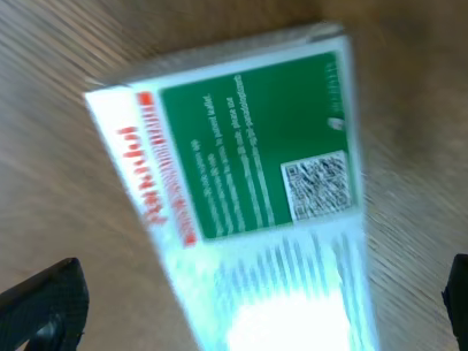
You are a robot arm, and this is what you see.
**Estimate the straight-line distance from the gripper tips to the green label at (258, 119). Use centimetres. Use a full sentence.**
Distance from the claw tips to the green label at (258, 119) is estimated at 5 centimetres.

